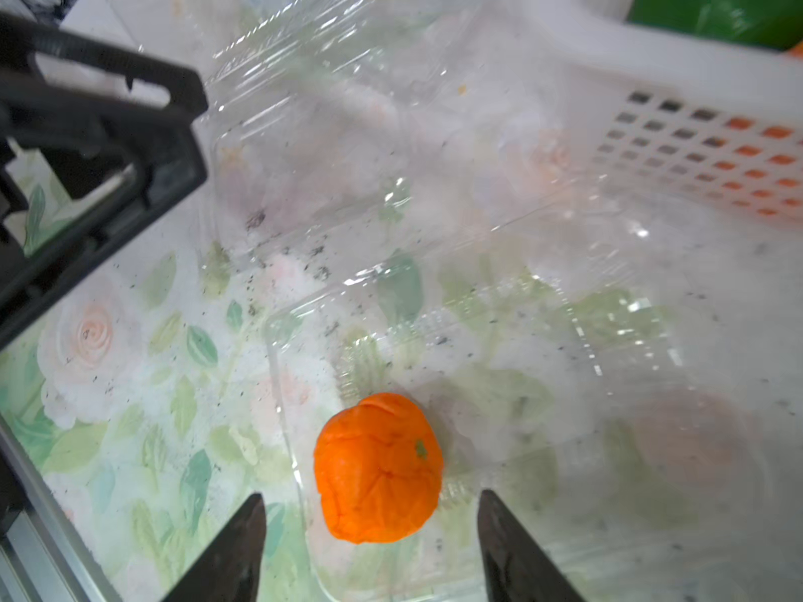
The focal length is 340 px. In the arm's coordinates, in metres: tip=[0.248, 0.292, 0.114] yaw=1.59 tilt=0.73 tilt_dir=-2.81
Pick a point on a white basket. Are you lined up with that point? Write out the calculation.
White basket: pixel (741, 105)
Where the gripper would land if lowered straight down: (404, 469)
Error right in the image ≈ 0.103 m
Error up in the image ≈ 0.100 m
Image right, in the arm's axes = (cos(yaw), sin(yaw)) = (cos(1.59), sin(1.59)) = (-0.019, 1.000)
Image up, in the arm's axes = (-sin(yaw), cos(yaw)) = (-1.000, -0.019)
Move = error right · image right + error up · image up = 0.103 · (-0.019, 1.000) + 0.100 · (-1.000, -0.019) = (-0.102, 0.101) m
New position = tip + move = (0.248, 0.292) + (-0.102, 0.101) = (0.146, 0.393) m
Length of the move = √((-0.102)² + 0.101²) = 0.144 m
Lined up (within 0.02 m)? 0.144 ≥ 0.02, so no
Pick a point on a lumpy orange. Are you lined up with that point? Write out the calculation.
Lumpy orange: pixel (379, 462)
Where the gripper would land if lowered straight down: (404, 469)
Error right in the image ≈ -0.009 m
Error up in the image ≈ 0.003 m
Image right, in the arm's axes = (cos(yaw), sin(yaw)) = (cos(1.59), sin(1.59)) = (-0.019, 1.000)
Image up, in the arm's axes = (-sin(yaw), cos(yaw)) = (-1.000, -0.019)
Move = error right · image right + error up · image up = -0.009 · (-0.019, 1.000) + 0.003 · (-1.000, -0.019) = (-0.003, -0.009) m
New position = tip + move = (0.248, 0.292) + (-0.003, -0.009) = (0.245, 0.283) m
Length of the move = √((-0.003)² + (-0.009)²) = 0.009 m
Lined up (within 0.02 m)? 0.009 < 0.02, so yes
